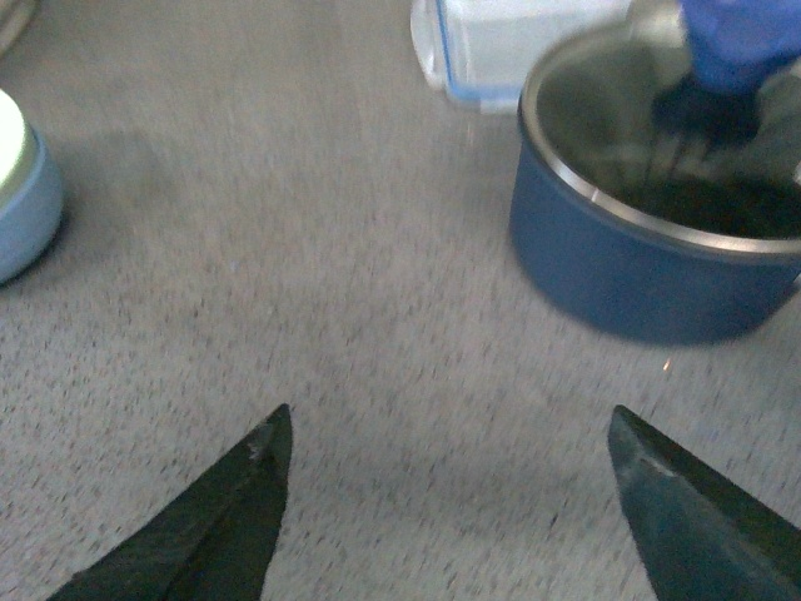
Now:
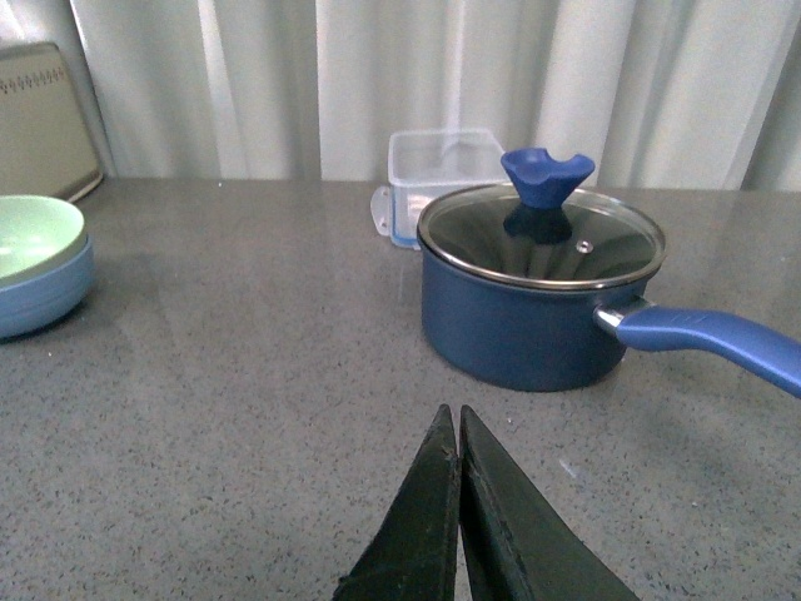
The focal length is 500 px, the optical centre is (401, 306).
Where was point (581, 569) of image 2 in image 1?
on the gripper
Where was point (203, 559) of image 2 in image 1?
out of view
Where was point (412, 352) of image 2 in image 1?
[502, 286]
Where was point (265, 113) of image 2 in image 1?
out of view
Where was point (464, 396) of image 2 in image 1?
[580, 357]
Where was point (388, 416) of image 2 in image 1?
[486, 394]
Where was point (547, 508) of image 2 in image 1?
on the gripper
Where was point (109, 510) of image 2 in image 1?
hidden
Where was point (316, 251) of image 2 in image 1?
[347, 114]
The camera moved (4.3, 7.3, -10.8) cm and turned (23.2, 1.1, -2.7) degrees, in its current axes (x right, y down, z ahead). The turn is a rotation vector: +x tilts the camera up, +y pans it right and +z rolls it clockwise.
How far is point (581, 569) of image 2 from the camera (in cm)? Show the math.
Match in image 1: it moves with the camera, so can't triangulate
Estimated depth ≈ 6.0 cm
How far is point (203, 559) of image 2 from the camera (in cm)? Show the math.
Match in image 1: out of view, so can't triangulate
Estimated depth ≈ 24.3 cm
